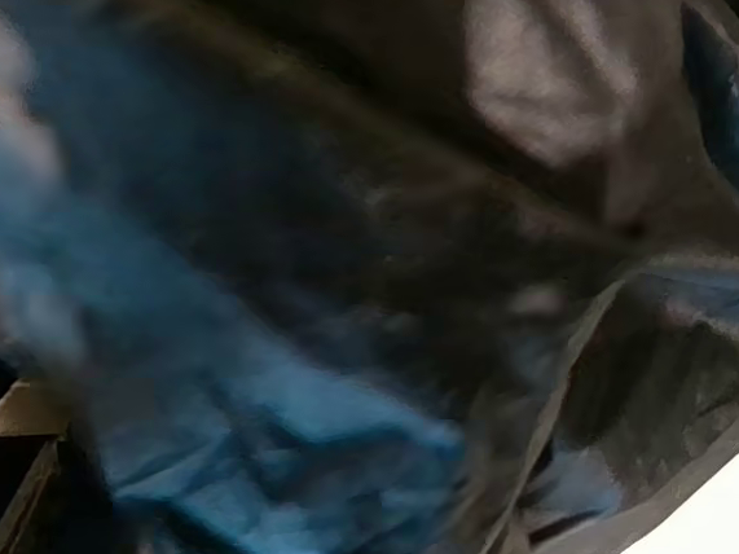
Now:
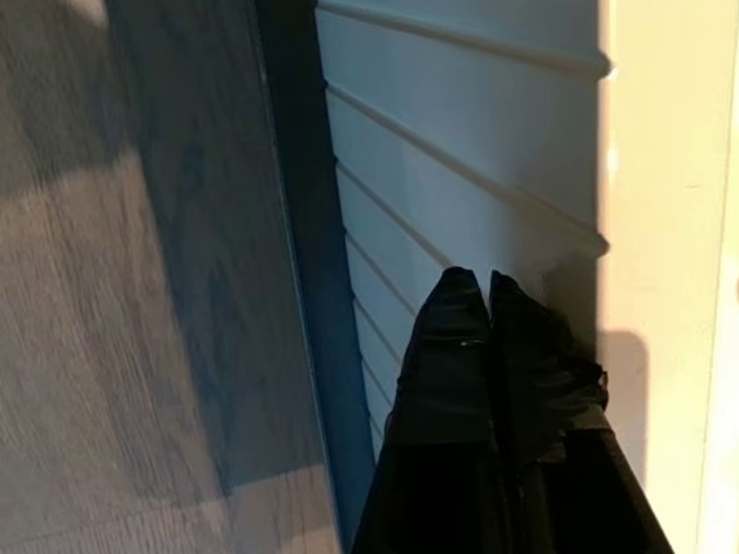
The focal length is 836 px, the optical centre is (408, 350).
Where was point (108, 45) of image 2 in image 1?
out of view
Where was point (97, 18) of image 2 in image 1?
out of view
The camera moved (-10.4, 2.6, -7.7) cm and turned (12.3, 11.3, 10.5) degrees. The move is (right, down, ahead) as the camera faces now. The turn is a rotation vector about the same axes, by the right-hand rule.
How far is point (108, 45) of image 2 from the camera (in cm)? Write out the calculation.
In image 1: out of view, so can't triangulate
Estimated depth ≈ 45.0 cm
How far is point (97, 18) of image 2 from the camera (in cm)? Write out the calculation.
In image 1: out of view, so can't triangulate
Estimated depth ≈ 44.3 cm
